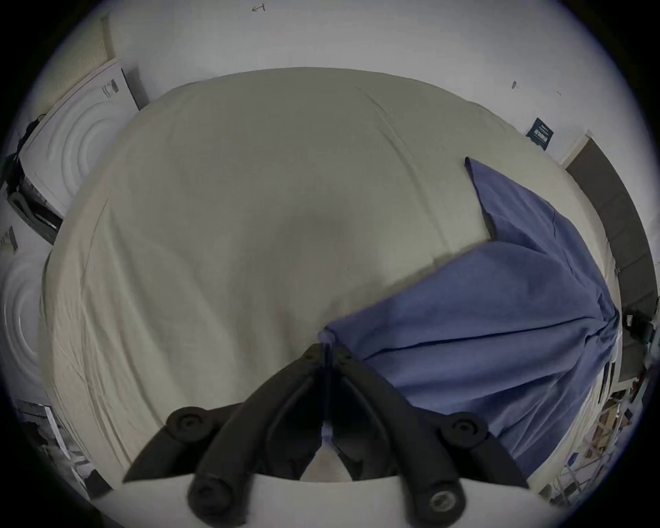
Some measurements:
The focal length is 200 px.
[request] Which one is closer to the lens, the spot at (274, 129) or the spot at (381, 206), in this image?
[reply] Checking the spot at (274, 129) against the spot at (381, 206), the one with less depth is the spot at (381, 206).
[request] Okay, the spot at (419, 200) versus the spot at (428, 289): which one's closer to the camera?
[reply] Of the spot at (419, 200) and the spot at (428, 289), the one in front from the camera's view is the spot at (428, 289).
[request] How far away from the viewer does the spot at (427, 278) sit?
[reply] In camera coordinates, the spot at (427, 278) has a depth of 142 mm.
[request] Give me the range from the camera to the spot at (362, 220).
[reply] The distance from the camera to the spot at (362, 220) comes out to 158 mm.
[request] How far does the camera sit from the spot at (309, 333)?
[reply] The spot at (309, 333) lies at roughly 124 mm from the camera.
